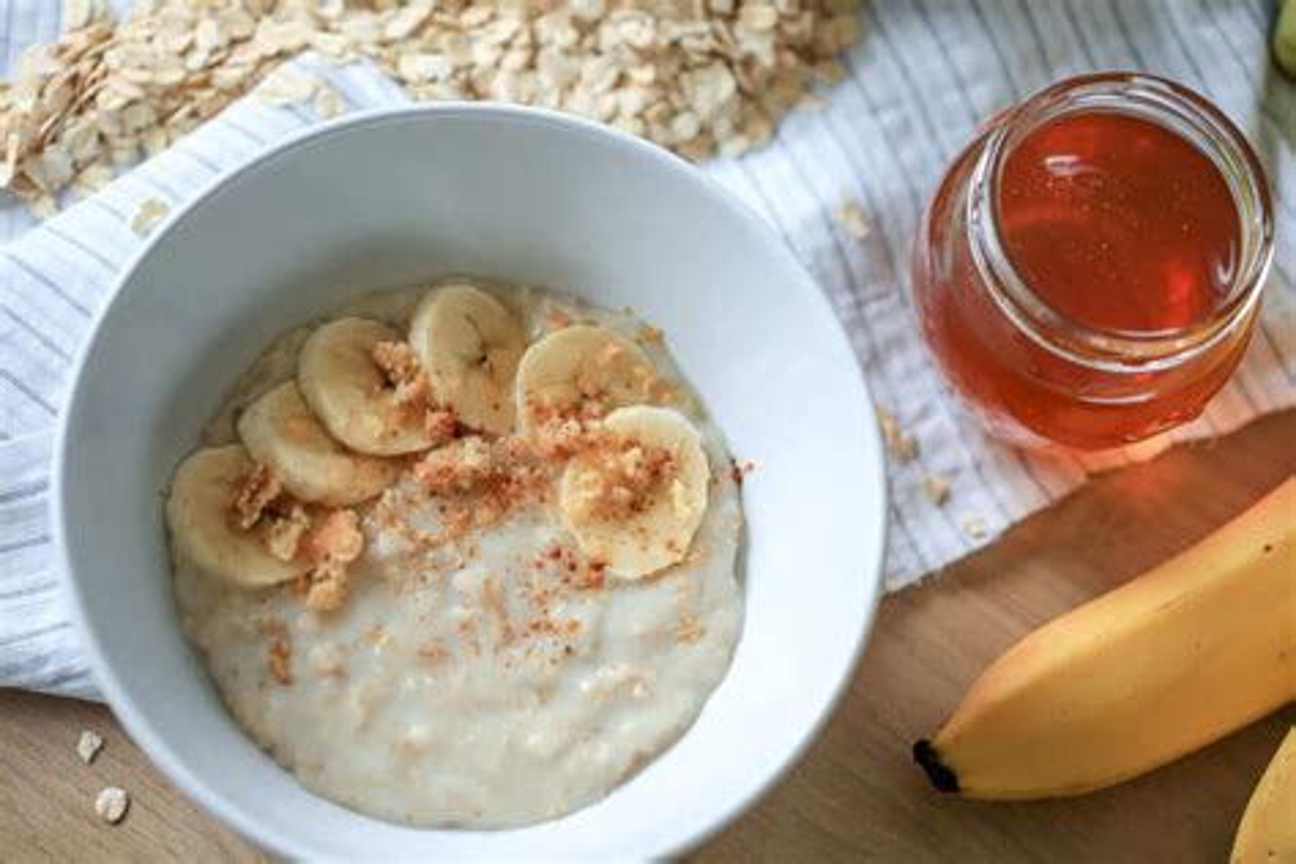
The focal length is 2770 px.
<question>Tell me how wide the glass jar near (1095,263) is.</question>
<answer>7.6 cm</answer>
<question>For a two-finger grasp, how wide is the jar rim near (1171,118)?</question>
<answer>5.9 cm</answer>
<question>Quick check: how far is the glass jar near (1095,263) from the jar rim near (1171,118)?</question>
<answer>3.3 cm</answer>
<question>the banana slice near (638,490), width</question>
<answer>3.1 cm</answer>
<question>Need depth of the jar rim near (1171,118) from the camera.</question>
<answer>53.9 cm</answer>
